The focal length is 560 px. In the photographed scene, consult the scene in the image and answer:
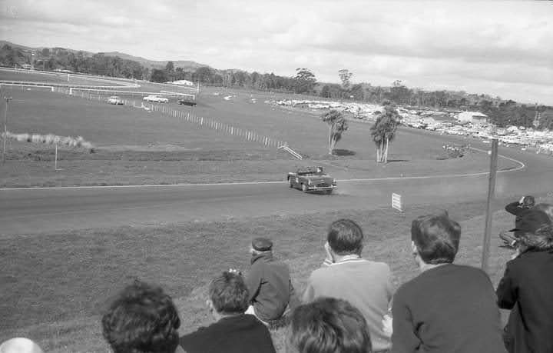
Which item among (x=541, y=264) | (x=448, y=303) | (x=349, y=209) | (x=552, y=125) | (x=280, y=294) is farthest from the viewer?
(x=552, y=125)

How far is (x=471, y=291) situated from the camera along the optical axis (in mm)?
3588

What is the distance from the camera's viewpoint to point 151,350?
2945 mm

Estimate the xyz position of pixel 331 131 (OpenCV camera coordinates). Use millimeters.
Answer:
(5769, -4761, 59250)

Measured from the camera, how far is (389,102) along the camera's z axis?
5491 cm

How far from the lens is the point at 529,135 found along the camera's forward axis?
6831 centimetres

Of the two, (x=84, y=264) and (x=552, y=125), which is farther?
(x=552, y=125)

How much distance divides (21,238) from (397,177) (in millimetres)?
30146

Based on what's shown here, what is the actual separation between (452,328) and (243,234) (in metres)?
18.5

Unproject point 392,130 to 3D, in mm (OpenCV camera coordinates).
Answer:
(10966, -4372, 53500)

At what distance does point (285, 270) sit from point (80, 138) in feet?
150

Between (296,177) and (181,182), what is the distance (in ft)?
21.6

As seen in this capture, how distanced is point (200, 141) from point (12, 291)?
4390 centimetres

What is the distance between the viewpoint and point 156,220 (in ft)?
74.0

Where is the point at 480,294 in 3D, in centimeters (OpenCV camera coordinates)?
(130, 75, 359)

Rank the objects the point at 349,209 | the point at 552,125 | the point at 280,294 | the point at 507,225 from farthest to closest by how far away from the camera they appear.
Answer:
the point at 552,125 > the point at 349,209 > the point at 507,225 > the point at 280,294

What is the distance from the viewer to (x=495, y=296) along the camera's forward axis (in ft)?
12.0

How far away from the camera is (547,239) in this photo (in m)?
4.55

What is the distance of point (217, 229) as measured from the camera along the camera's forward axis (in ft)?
71.3

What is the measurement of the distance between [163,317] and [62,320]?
40.2 feet

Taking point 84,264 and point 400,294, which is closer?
point 400,294

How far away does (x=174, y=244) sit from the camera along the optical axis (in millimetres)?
19672

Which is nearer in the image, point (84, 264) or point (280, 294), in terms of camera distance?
point (280, 294)
